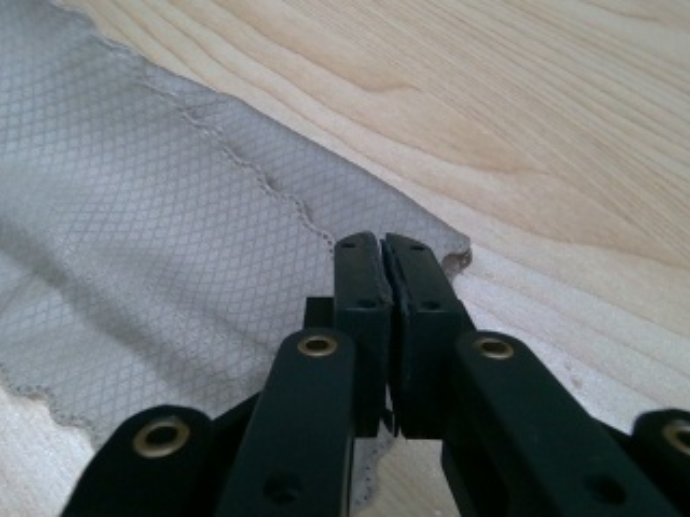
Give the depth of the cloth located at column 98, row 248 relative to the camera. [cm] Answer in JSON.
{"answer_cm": 11.5}
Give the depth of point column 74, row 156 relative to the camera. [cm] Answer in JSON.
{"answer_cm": 12.9}
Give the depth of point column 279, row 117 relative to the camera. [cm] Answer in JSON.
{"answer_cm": 15.8}
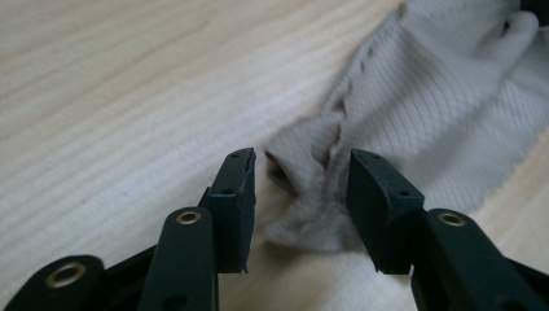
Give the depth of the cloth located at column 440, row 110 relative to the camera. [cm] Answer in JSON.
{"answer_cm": 13.0}
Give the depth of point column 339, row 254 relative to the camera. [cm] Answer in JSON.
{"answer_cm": 10.9}
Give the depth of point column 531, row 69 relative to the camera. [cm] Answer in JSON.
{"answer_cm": 16.8}
